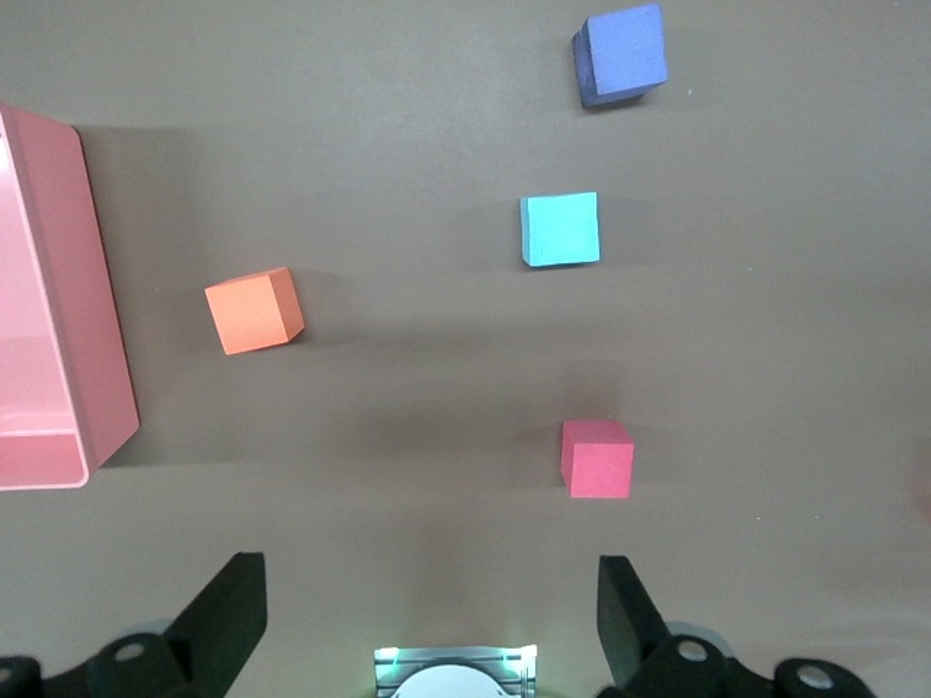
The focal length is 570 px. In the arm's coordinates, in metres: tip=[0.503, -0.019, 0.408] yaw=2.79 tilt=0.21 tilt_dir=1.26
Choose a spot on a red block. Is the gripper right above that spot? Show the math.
Red block: pixel (597, 447)
Going straight down, the gripper lands at: (455, 297)
Offset right in the image ≈ 0.135 m
Offset up in the image ≈ -0.137 m
Image right, in the arm's axes = (cos(yaw), sin(yaw)) = (cos(2.79), sin(2.79)) = (-0.939, 0.344)
Image up, in the arm's axes = (-sin(yaw), cos(yaw)) = (-0.344, -0.939)
Move = offset right · image right + offset up · image up = 0.135 · (-0.939, 0.344) + (-0.137) · (-0.344, -0.939) = (-0.080, 0.175) m
Target = tip + move = (0.503, -0.019) + (-0.080, 0.175) = (0.423, 0.156) m
Distance to move = √((-0.080)² + 0.175²) = 0.192 m
Lined up (within 0.02 m)? 0.192 ≥ 0.02, so no
